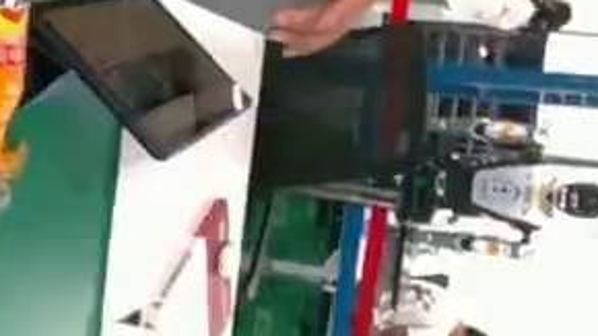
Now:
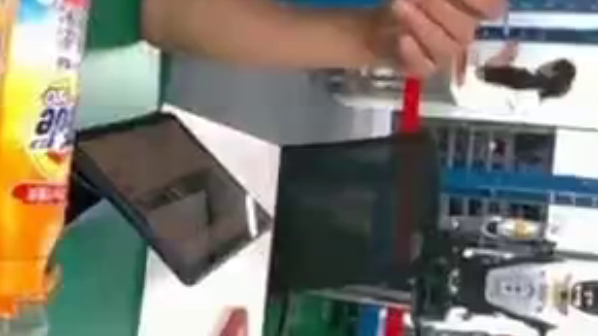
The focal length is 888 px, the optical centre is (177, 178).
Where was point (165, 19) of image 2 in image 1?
out of view
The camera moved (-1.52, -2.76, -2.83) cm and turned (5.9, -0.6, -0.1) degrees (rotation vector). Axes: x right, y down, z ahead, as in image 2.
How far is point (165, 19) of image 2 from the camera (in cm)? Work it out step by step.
In image 1: out of view, so can't triangulate
Depth ≈ 81.3 cm
